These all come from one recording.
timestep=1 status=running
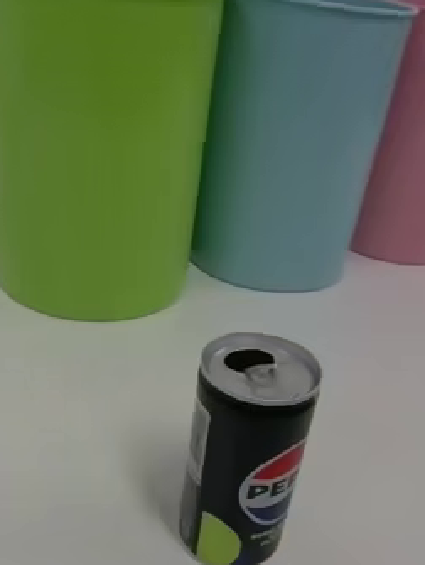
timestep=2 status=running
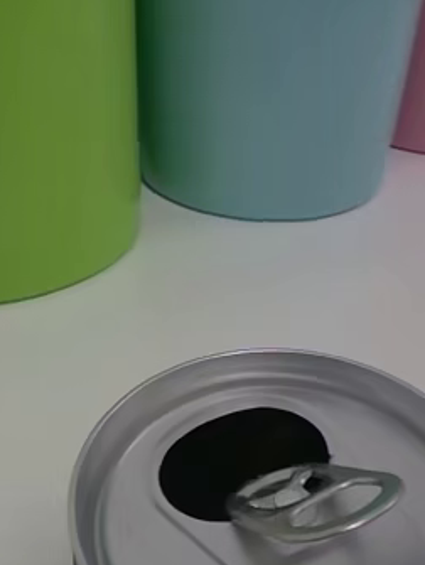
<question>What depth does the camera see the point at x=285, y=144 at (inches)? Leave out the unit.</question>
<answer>13.5</answer>
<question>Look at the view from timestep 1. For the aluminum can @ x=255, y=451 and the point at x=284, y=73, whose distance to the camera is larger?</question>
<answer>point at x=284, y=73</answer>
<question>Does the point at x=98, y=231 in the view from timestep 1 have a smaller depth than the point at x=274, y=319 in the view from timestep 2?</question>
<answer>no</answer>
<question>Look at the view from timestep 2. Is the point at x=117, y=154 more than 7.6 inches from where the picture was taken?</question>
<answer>yes</answer>
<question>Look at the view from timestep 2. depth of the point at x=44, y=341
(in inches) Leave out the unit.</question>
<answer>10.7</answer>
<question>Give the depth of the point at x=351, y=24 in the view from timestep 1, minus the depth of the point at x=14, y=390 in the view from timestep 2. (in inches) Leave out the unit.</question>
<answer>8.9</answer>
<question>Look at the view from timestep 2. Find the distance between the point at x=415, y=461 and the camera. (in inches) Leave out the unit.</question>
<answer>3.3</answer>
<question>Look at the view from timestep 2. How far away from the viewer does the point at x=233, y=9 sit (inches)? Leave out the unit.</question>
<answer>12.3</answer>
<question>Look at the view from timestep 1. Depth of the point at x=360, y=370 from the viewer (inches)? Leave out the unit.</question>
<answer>18.7</answer>
